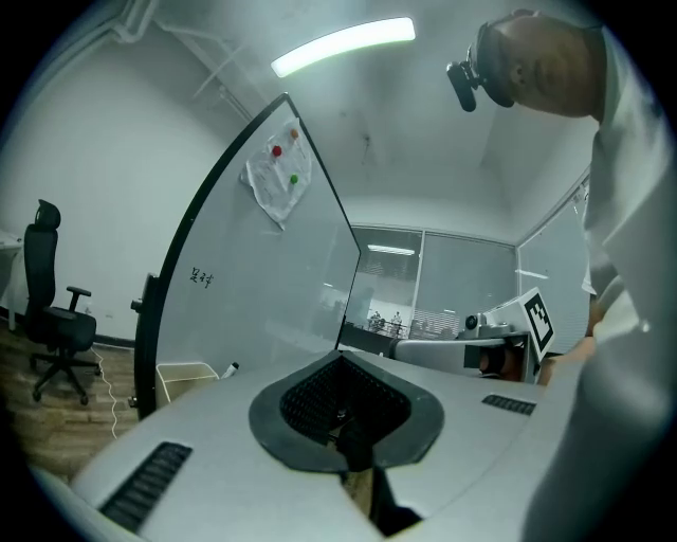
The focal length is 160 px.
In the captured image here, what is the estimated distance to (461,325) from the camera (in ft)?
4.765

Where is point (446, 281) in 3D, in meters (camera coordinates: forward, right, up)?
(1.635, 1.265, -0.099)

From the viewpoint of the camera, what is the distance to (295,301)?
609mm

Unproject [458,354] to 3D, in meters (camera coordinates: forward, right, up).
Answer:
(0.110, 0.105, -0.071)

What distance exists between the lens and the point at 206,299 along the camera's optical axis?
0.281 m

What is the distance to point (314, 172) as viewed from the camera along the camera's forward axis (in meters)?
0.543

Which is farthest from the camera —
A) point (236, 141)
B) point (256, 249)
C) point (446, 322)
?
point (446, 322)

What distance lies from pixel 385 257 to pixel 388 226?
1.495ft

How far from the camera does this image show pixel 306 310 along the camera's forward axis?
0.699m

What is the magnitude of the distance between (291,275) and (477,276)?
6.707 feet

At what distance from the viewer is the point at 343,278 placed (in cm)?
110.1

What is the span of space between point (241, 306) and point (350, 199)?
241.2 cm

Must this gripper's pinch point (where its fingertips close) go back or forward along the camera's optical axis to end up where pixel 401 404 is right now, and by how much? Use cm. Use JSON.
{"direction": "back", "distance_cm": 6.0}

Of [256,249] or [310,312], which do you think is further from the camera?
[310,312]

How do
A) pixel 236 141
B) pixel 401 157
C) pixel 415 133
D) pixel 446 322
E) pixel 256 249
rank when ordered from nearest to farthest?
pixel 236 141 → pixel 256 249 → pixel 446 322 → pixel 415 133 → pixel 401 157

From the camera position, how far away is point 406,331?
1637mm

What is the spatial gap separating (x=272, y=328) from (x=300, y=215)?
1.322 feet

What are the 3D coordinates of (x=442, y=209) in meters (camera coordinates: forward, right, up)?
(1.851, 1.424, 0.863)

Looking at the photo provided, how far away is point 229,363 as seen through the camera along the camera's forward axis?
13.61 inches

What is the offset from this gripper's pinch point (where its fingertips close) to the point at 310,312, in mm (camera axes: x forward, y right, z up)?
(628, -137, -139)

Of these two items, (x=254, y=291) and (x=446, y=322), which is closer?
(x=254, y=291)

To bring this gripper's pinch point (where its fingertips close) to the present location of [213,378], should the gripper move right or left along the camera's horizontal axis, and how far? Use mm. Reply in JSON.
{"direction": "left", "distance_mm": 269}

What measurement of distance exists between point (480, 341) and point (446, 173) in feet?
9.472

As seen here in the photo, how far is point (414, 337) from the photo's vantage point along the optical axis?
5.228 feet

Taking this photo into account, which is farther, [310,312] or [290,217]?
[310,312]

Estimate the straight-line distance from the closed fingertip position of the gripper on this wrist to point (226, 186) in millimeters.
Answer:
372

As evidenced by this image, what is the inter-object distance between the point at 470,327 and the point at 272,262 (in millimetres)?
474
